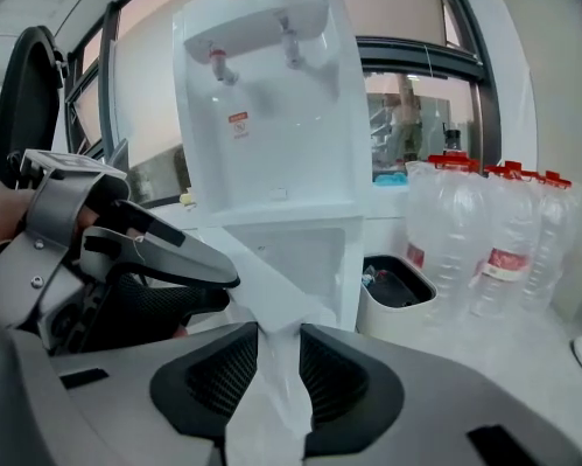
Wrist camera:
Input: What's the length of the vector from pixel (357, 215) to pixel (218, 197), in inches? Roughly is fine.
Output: The distance is about 9 in.
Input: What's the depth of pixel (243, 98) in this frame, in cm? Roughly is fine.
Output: About 24 cm from the camera.
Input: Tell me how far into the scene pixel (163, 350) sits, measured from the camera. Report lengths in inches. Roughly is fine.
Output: 2 in.
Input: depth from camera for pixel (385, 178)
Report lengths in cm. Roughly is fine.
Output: About 73 cm from the camera.
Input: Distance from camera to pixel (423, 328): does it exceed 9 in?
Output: Yes
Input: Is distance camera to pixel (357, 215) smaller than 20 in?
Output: Yes
